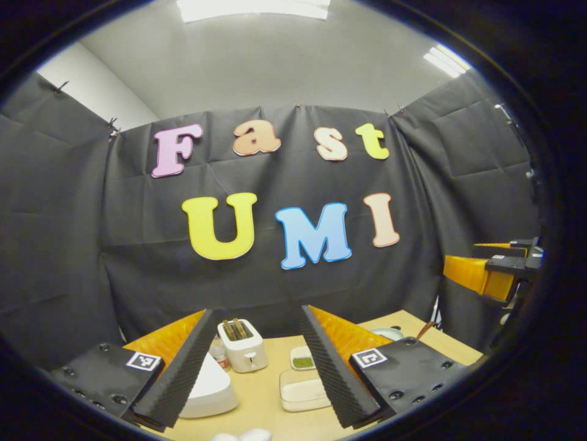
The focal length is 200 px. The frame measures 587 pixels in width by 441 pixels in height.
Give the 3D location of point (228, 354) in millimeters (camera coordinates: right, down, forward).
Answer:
(-182, 498, 466)

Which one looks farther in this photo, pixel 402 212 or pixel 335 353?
pixel 402 212

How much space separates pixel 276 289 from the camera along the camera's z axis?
0.70 metres

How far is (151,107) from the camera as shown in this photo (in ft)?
4.30

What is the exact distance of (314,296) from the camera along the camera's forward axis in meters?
0.72

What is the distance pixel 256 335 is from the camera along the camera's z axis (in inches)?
20.77

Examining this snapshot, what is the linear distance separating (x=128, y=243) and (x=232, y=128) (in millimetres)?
718

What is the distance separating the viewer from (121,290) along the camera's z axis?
21.38 inches

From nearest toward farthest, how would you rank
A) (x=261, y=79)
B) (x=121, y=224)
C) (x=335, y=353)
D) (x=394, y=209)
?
(x=335, y=353)
(x=121, y=224)
(x=394, y=209)
(x=261, y=79)

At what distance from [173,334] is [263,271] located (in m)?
0.62

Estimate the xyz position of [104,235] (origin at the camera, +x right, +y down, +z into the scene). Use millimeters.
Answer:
(-806, 75, 549)

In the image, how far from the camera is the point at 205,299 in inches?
25.02

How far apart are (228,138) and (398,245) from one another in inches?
35.86

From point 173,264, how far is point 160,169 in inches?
17.75

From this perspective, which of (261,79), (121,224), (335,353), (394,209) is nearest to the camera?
(335,353)

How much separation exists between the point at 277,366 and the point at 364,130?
118.8 centimetres

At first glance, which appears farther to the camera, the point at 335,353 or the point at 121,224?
the point at 121,224

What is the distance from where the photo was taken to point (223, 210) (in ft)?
2.25

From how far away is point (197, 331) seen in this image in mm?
96

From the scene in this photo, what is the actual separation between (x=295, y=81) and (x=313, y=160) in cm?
132.1

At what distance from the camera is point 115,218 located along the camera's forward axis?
57.4cm

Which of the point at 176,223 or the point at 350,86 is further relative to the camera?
the point at 350,86

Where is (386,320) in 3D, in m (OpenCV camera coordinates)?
(0.466, 0.511, 0.732)
